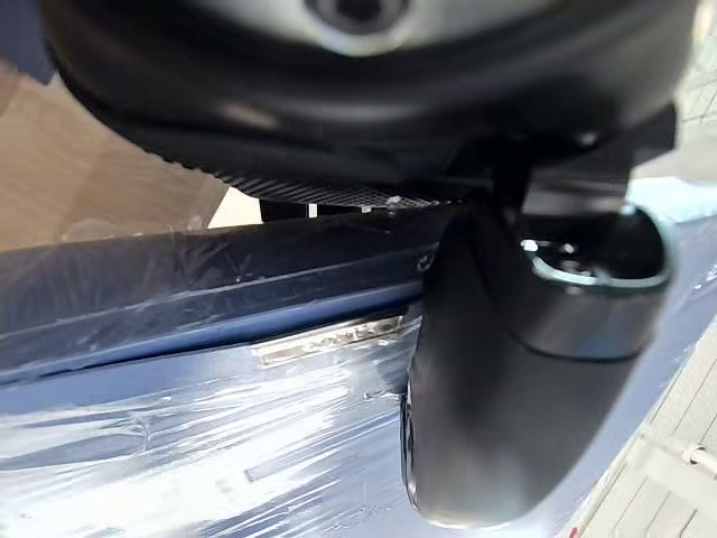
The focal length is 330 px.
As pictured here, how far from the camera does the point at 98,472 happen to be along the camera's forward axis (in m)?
0.066

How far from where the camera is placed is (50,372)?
0.199 ft

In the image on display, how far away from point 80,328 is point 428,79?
0.080 meters

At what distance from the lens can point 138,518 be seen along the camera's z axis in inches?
3.94

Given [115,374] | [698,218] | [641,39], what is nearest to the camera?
[641,39]

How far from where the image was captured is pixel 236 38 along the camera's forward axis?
3.5 cm

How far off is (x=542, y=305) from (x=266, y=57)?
0.137 feet

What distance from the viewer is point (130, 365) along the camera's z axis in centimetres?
6.0

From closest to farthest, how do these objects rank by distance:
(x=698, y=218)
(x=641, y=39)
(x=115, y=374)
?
(x=641, y=39), (x=115, y=374), (x=698, y=218)

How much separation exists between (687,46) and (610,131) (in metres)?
0.012

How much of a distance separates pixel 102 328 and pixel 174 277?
0.026m

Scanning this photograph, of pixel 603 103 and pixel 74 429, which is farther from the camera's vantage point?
pixel 74 429

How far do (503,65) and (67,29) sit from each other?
0.054 metres

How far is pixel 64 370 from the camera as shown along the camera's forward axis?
62mm

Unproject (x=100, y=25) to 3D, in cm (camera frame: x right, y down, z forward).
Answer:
(-3.1, -3.0, 3.7)

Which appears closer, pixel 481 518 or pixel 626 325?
pixel 626 325

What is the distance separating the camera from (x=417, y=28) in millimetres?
35

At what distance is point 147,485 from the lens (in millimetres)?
88

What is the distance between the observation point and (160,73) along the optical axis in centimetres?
3.8

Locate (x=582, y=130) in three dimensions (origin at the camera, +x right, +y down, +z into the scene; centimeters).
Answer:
(2.6, -1.9, 4.1)

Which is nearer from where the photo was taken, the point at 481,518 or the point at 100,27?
the point at 100,27

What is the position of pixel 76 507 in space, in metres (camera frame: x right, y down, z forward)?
(-0.058, 0.043, 0.064)
